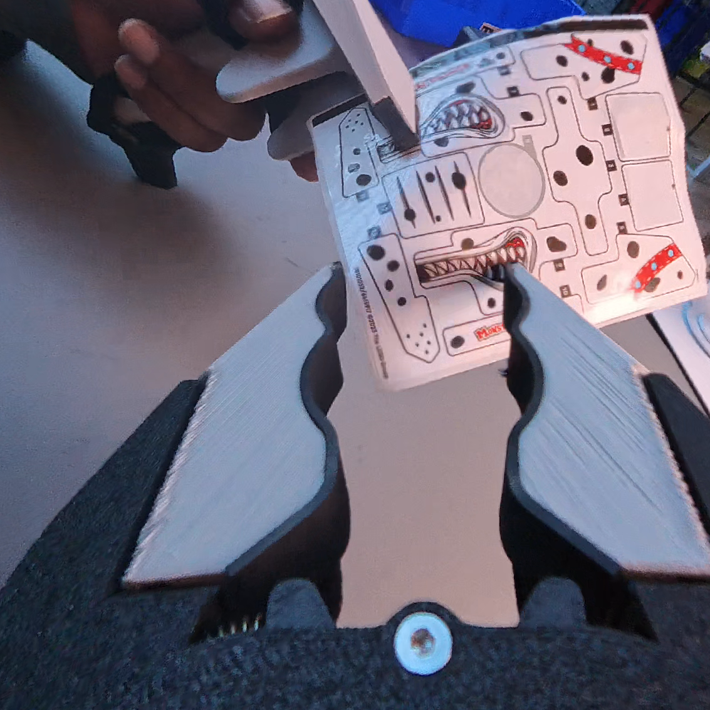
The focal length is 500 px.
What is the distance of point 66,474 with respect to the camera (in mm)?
185

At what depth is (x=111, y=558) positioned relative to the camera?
0.07 metres

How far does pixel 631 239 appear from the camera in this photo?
12.8 cm

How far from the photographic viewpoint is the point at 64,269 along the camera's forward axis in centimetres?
22.8

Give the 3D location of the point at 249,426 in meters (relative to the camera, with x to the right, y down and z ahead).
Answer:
(-0.016, 0.011, 0.087)

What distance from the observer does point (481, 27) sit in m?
0.58

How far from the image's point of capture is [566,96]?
0.463 ft

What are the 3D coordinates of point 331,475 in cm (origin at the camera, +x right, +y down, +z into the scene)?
(-0.2, 1.7, 7.7)

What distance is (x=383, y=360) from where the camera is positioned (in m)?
0.14

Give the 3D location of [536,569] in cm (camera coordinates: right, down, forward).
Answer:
(2.7, 3.1, 7.3)

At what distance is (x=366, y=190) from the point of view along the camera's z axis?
152mm

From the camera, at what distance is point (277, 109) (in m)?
0.21
